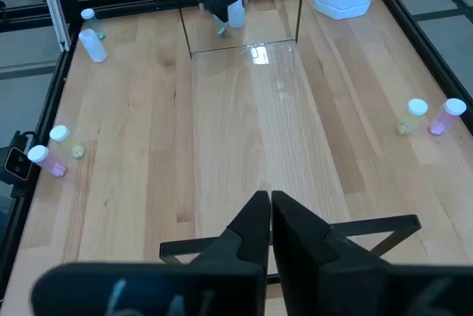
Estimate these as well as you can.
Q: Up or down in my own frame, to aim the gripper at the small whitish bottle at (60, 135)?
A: down
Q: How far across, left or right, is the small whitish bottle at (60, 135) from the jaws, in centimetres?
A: 29.3 to the left
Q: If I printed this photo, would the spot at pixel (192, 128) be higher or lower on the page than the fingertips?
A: Higher.
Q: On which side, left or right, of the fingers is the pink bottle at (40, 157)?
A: left
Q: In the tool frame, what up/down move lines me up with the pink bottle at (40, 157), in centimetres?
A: 9.7 down
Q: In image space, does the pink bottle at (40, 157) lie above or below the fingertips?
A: Above.
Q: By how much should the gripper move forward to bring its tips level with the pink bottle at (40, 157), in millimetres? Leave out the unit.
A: 303
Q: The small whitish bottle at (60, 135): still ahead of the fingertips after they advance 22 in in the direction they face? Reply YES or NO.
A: NO.
